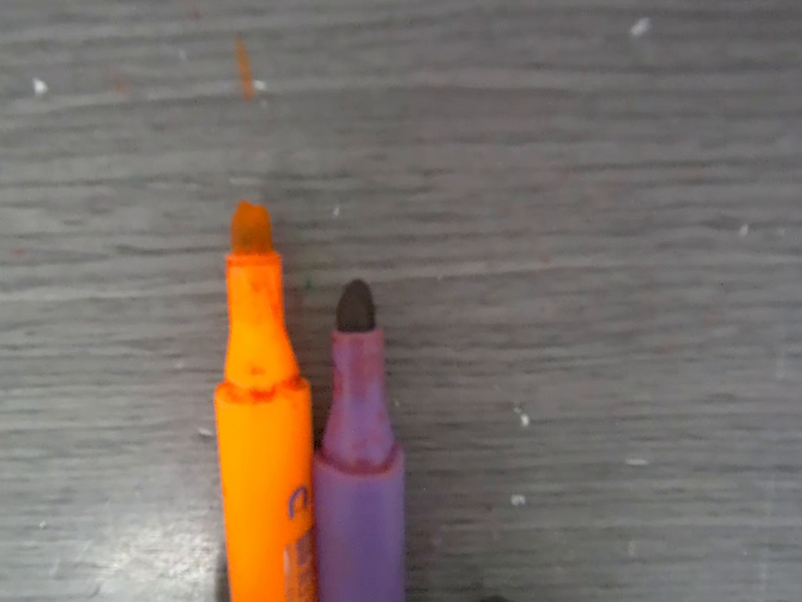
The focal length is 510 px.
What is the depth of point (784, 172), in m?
0.08
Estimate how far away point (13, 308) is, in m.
0.09
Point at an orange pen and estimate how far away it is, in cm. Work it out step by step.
Position in the image: (263, 396)
Opposite edges: (224, 506), (312, 502)
Size in pixels = sqrt((312 - 224)^2 + (506 - 502)^2) = 88 px
Physical size ≈ 1.3 cm
Depth = focal length * physical size / size in pixels = 510 * 1.3 / 88 = 7.5 cm
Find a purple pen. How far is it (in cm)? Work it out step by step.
Position in the image: (359, 475)
Opposite edges: (316, 542), (404, 542)
Size in pixels = 404 - 316 = 88 px
Physical size ≈ 1.4 cm
Depth = focal length * physical size / size in pixels = 510 * 1.4 / 88 = 8.1 cm
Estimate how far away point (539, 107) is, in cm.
7.7
